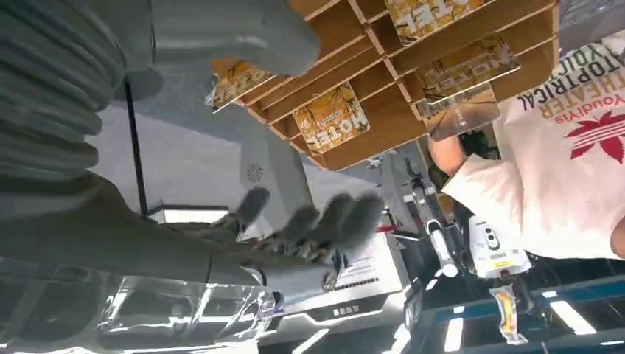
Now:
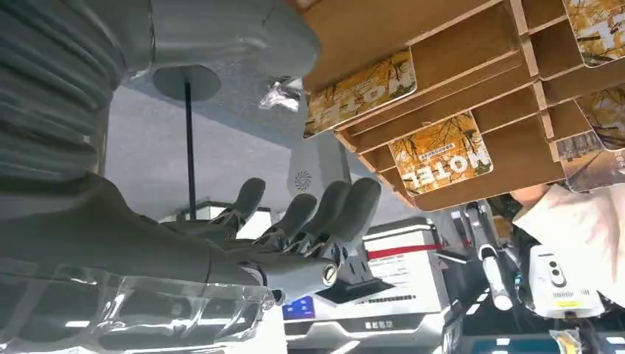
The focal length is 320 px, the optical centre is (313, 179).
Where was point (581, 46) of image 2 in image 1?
[399, 31]
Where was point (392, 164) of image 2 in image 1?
[298, 131]
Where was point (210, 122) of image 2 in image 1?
[156, 122]
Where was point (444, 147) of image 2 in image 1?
[334, 114]
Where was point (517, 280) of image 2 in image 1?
[462, 250]
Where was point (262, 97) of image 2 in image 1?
[207, 93]
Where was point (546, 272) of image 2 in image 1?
[483, 238]
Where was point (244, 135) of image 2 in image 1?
[193, 133]
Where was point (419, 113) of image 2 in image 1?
[312, 87]
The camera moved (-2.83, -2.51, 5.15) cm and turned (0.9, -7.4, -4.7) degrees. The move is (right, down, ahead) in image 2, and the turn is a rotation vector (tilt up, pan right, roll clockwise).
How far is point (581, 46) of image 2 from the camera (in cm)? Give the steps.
Same point in image 1: (399, 31)
Lens distortion: small
Corrected for the turn = (399, 31) rotated by (-0.9, 7.4, 4.7) degrees = (457, 40)
Disparity in x = 457 - 581 = -124 px
Pixels from centre = 457 - 313 = 144 px
Depth = (focal length × move right - pixels from centre × move ahead) / disparity = (320 × (-2.83) - 144 × 5.15) / (-124) = (-905.6 - 741.6) / (-124) = -1647.2 / (-124) = 13.3 cm
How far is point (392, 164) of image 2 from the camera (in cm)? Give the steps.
Same point in image 1: (298, 131)
Lens distortion: small
Corrected for the turn = (298, 131) rotated by (-0.9, 7.4, 4.7) degrees = (343, 137)
Disparity in x = 343 - 392 = -49 px
Pixels from centre = 343 - 313 = 30 px
Depth = (focal length × move right - pixels from centre × move ahead) / disparity = (320 × (-2.83) - 30 × 5.15) / (-49) = (-905.6 - 154.5) / (-49) = -1060.1 / (-49) = 21.6 cm
